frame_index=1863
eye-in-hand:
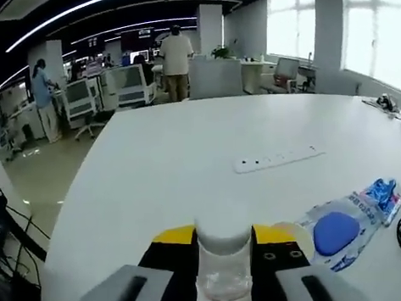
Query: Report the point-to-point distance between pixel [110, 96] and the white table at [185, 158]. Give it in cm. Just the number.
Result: 375
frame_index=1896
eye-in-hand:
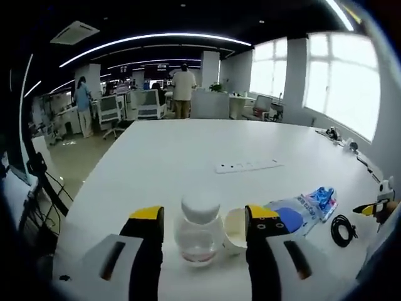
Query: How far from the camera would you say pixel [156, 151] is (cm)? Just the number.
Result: 50
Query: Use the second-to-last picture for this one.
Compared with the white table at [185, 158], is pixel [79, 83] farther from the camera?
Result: yes
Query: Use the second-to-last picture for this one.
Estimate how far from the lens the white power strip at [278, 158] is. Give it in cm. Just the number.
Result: 43
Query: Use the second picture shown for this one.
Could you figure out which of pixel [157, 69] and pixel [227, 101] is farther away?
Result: pixel [157, 69]
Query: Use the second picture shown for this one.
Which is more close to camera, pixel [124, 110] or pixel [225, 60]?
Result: pixel [124, 110]
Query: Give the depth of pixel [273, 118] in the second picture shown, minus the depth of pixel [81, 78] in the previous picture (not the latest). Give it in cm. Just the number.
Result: 62
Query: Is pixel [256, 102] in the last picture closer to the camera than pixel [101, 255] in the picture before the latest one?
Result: no
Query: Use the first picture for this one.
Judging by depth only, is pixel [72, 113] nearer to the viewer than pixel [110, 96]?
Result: yes
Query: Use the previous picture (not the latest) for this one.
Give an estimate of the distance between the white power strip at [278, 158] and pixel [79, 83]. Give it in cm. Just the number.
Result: 275
